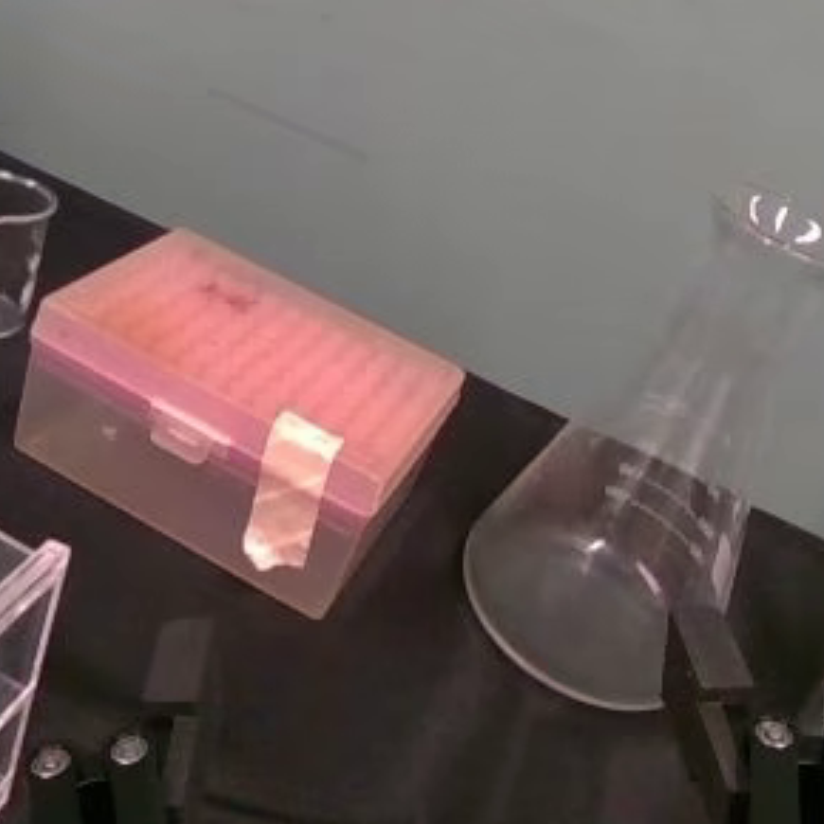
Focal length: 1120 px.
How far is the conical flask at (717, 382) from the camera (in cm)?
32.5
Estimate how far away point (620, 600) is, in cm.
31.8
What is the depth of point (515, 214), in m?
0.732
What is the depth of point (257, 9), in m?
0.749
